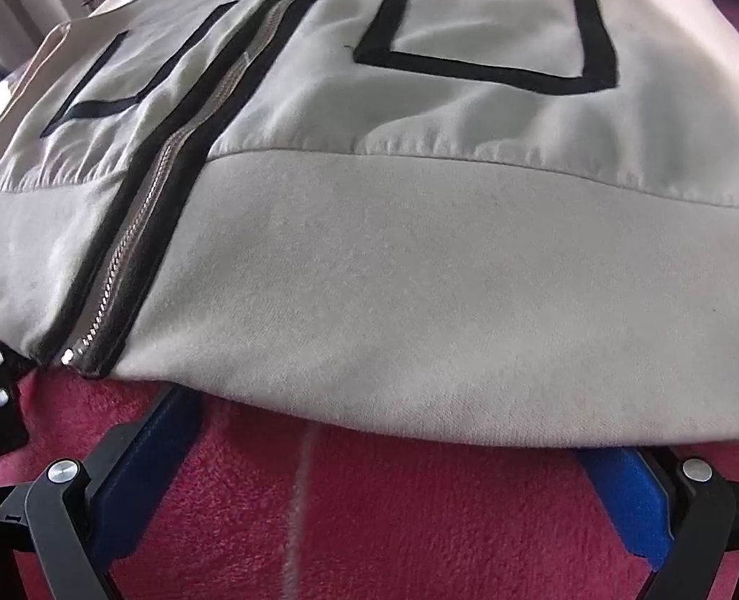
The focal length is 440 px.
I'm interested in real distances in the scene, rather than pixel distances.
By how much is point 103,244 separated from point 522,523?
0.526 feet

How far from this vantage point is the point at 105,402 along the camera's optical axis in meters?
0.13

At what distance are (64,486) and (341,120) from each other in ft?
0.48

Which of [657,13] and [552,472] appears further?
[657,13]

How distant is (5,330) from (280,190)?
0.413 ft

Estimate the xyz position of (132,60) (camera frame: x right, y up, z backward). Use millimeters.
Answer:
(-155, 149, -225)

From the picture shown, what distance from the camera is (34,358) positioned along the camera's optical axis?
125 mm

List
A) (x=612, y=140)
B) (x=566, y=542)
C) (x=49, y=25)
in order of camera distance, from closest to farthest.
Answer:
(x=566, y=542)
(x=612, y=140)
(x=49, y=25)

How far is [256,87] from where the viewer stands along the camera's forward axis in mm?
175

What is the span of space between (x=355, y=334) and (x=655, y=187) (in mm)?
112

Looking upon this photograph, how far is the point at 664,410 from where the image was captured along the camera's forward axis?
0.09 meters

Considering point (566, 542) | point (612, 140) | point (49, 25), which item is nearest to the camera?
point (566, 542)

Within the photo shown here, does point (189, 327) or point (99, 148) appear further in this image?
point (99, 148)

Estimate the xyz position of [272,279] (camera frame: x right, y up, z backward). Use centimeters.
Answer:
(-2.9, 0.6, -12.8)

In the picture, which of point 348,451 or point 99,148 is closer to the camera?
point 348,451

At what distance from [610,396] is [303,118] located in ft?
0.45

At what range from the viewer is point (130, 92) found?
204mm

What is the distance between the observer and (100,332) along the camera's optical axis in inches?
4.89

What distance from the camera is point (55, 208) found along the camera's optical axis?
0.541 ft

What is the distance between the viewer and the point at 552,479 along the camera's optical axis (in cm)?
10.7

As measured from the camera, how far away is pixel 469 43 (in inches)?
7.12

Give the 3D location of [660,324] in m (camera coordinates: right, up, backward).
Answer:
(0.080, -0.009, -0.104)

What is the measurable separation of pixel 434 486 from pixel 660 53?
0.22m
